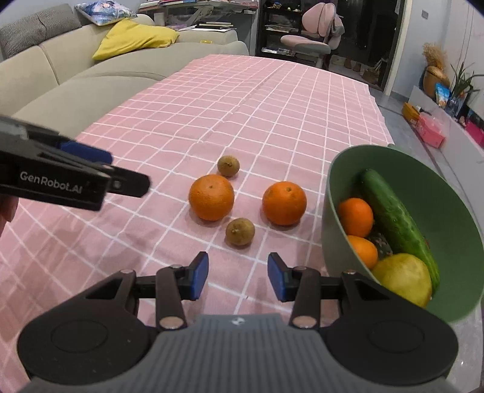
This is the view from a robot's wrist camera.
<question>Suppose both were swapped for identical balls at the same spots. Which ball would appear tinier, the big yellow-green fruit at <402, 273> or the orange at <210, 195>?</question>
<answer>the orange</answer>
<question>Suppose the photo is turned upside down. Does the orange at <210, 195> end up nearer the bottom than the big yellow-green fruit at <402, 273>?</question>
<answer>yes</answer>
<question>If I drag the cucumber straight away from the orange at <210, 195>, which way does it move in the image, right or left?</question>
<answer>right</answer>
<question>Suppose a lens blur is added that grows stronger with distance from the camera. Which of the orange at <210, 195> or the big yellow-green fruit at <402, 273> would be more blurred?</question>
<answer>the orange</answer>
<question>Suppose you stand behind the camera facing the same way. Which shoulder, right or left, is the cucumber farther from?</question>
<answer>left</answer>
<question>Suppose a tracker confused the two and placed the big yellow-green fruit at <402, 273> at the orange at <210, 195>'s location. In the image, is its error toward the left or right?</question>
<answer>left</answer>
